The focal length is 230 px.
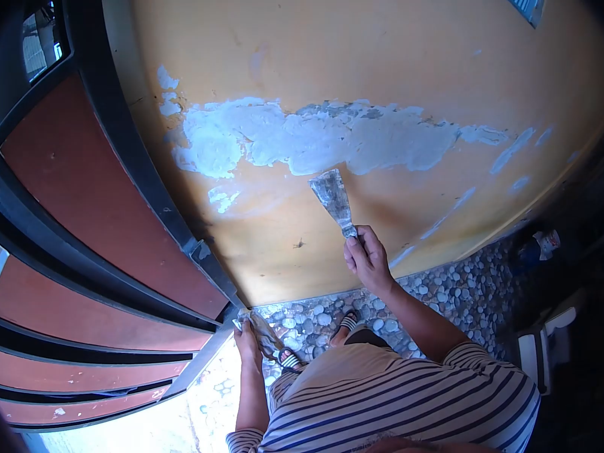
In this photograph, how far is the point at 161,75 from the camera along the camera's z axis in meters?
0.18

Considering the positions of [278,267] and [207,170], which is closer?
[207,170]

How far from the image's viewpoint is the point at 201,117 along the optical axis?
0.25m

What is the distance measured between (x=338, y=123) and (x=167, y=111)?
22.8 cm

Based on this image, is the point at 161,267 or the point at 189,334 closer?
the point at 161,267

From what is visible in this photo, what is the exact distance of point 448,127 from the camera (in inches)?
12.80

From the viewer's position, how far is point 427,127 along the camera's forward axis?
0.32 m

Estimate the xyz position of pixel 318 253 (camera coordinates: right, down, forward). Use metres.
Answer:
(0.052, 0.086, 0.739)

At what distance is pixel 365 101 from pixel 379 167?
0.16 meters

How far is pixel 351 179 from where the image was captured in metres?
0.43

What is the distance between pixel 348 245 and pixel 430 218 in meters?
0.44

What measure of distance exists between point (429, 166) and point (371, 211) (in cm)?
18.9

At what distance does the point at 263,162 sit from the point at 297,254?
0.42 meters

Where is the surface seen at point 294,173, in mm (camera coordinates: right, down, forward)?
(-13, -89, 384)

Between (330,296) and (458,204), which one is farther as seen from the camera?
(330,296)

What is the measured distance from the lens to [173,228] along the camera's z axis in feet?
1.09

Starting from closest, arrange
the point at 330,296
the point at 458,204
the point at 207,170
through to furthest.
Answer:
1. the point at 207,170
2. the point at 458,204
3. the point at 330,296

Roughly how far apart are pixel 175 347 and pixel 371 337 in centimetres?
71.9

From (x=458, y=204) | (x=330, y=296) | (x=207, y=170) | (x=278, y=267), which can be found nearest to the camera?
(x=207, y=170)

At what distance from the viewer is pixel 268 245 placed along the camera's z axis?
0.63 metres

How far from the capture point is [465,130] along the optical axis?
33.2cm

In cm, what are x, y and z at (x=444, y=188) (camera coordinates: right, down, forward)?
(36.9, -9.8, 51.5)

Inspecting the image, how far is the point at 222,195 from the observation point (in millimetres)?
398
